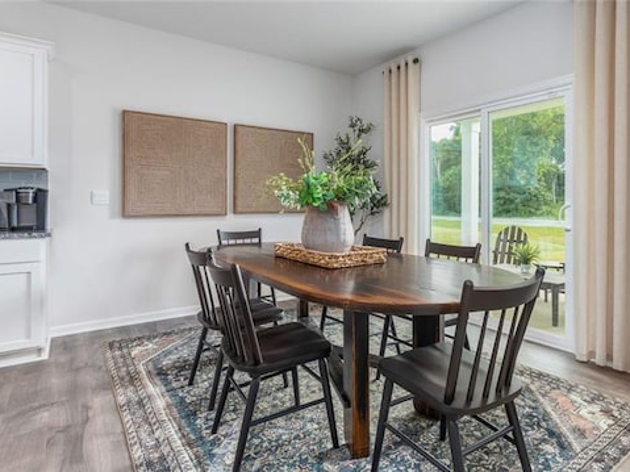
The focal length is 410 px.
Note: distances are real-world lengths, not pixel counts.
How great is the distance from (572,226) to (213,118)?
132 inches

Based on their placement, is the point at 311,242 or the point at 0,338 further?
the point at 0,338

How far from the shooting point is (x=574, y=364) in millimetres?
2660

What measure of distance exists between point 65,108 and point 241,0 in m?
1.72

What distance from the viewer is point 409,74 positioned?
414 centimetres

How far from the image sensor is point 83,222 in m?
3.65

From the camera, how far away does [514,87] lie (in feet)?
10.5

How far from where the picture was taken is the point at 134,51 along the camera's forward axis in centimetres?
379

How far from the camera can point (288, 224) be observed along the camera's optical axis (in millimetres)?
4732

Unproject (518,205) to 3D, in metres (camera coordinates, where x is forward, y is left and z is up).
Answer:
(3.30, -1.71, 0.25)

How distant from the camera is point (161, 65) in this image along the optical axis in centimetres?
391

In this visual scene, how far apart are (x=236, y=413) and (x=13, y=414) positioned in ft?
3.78

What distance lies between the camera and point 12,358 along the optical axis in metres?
2.94

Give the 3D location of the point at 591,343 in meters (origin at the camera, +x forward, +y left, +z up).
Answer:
(2.68, -1.90, -0.74)

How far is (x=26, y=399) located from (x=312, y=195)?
1.96 meters

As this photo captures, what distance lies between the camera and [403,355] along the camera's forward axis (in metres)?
1.67

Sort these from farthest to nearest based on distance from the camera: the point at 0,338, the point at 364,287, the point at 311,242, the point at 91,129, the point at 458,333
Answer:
the point at 91,129, the point at 0,338, the point at 311,242, the point at 364,287, the point at 458,333

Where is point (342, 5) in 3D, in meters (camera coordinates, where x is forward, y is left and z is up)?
(3.31, -0.23, 1.88)

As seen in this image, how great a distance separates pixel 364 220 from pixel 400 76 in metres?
1.62

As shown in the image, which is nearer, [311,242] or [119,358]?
[311,242]

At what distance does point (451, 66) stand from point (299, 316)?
275cm

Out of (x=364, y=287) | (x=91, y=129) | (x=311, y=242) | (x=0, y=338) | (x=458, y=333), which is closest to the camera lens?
(x=458, y=333)
